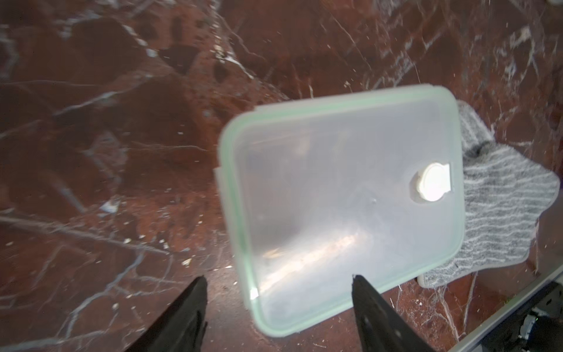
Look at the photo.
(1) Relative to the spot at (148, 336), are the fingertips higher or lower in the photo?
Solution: Higher.
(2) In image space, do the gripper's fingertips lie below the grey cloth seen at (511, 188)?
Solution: Yes.
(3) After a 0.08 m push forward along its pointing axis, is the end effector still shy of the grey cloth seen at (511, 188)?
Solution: Yes.
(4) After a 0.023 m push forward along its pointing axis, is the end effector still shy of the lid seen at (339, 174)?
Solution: Yes.
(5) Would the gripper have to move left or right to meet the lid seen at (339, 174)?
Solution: right
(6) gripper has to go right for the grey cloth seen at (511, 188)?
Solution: Yes.
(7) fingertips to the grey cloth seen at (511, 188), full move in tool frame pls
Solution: Right 0.311 m, then down 0.046 m, then forward 0.164 m.
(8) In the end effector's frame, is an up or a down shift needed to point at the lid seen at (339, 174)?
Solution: Up.
